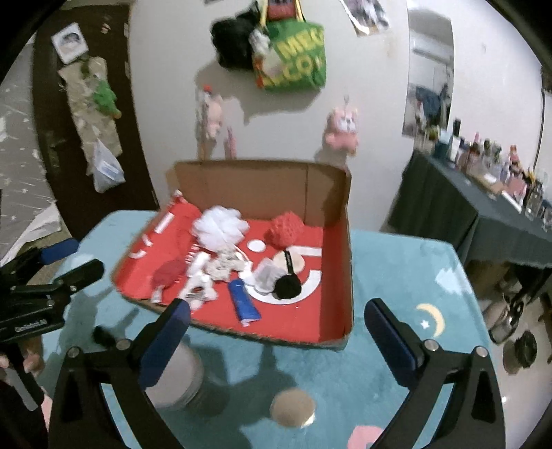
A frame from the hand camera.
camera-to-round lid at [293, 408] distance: 0.135 m
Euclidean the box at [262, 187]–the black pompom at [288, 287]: 0.205 m
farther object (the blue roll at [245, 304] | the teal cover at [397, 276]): the teal cover
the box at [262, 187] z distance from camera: 0.402 m
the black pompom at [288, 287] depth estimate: 0.295 m
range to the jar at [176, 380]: 0.114 m
